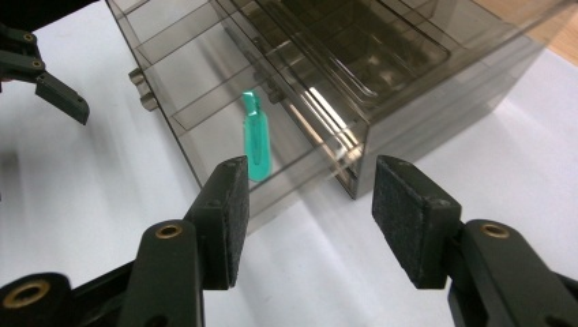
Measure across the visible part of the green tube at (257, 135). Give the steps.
Real span ≈ 1.3 cm
Edge pixels: (244, 137), (267, 134)
Apparent span = sqrt((267 - 244)^2 + (137 - 134)^2) = 23 px
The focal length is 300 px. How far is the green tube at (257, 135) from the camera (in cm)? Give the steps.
Depth = focal length * real span / apparent span = 300 * 1.3 / 23 = 17.0 cm
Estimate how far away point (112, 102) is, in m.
0.299
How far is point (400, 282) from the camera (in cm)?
18.9
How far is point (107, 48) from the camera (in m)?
0.337
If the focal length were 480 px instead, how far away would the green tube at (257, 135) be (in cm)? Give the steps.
Depth = focal length * real span / apparent span = 480 * 1.3 / 23 = 27.1 cm
